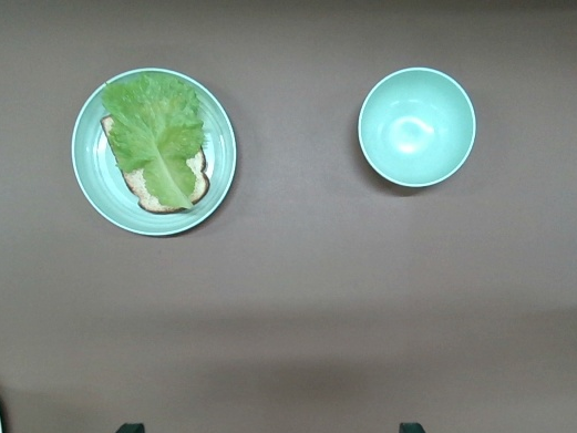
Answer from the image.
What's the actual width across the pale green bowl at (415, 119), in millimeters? 134 mm or so.
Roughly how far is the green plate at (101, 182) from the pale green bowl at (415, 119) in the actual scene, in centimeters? ~40.0 cm
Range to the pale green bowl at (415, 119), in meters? 0.530 m or so.
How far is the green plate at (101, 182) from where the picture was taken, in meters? Depth: 0.534 m.
